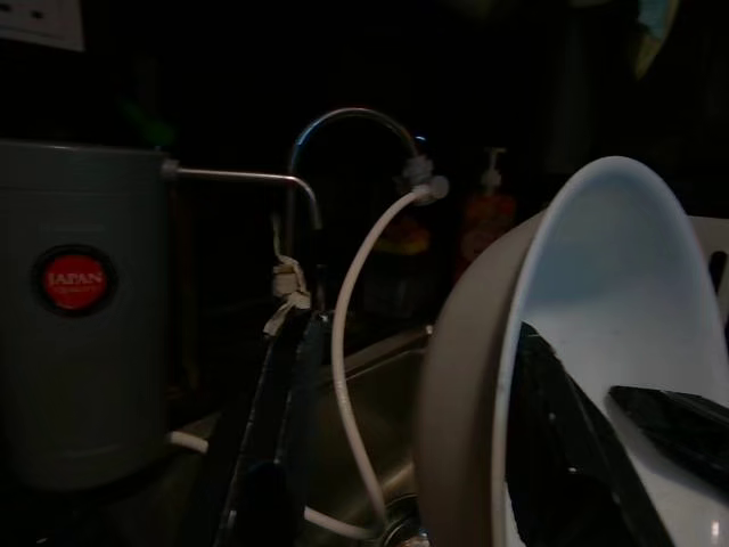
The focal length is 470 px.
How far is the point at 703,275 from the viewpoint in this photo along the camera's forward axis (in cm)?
17.3

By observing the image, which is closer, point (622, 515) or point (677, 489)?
point (622, 515)

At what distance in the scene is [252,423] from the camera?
0.070 m

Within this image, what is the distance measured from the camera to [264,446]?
0.067 metres

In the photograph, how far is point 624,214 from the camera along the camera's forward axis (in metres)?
0.148

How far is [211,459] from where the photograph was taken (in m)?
0.066

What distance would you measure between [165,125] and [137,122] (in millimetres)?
26

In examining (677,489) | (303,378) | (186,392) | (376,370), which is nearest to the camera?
(303,378)

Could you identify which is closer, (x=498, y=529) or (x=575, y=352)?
(x=498, y=529)

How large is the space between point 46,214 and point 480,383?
0.311m

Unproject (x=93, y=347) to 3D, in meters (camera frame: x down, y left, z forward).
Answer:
(0.058, 0.198, 0.332)

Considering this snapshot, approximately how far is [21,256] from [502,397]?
0.328m

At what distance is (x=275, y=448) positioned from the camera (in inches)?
2.62

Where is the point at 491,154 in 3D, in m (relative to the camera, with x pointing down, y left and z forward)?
(-0.179, -0.197, 0.737)

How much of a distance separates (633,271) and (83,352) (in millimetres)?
346

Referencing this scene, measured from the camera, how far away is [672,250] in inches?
6.51

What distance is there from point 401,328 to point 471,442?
2.192ft

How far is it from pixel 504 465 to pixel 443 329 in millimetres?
29

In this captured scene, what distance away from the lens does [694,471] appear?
15.1 centimetres

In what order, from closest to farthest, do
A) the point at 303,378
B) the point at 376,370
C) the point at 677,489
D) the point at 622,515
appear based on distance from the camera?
1. the point at 622,515
2. the point at 303,378
3. the point at 677,489
4. the point at 376,370

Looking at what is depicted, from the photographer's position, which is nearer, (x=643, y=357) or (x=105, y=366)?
(x=643, y=357)

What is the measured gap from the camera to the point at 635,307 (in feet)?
0.565

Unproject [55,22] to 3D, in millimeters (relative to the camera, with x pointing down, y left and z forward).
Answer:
(-209, 268, 398)
